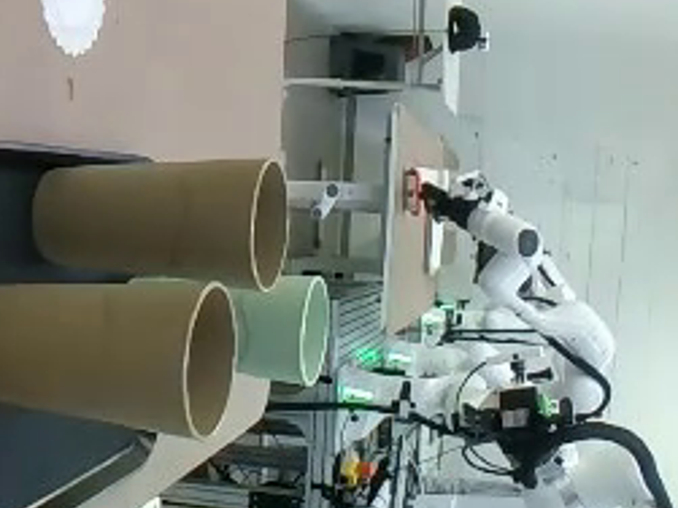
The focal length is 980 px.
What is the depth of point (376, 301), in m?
2.771
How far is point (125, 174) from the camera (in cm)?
61.4
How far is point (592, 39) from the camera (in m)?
4.862
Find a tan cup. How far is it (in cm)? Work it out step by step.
Pixel: (147, 220)
Opposite edges: (33, 225), (287, 225)
Size in the image = 287 - 33 = 254 px
Actual size ≈ 17.0 cm
Depth = focal length * actual size / size in the image = 980 * 17.0 / 254 = 65.6 cm
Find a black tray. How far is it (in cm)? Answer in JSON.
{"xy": [14, 471], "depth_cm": 64.3}
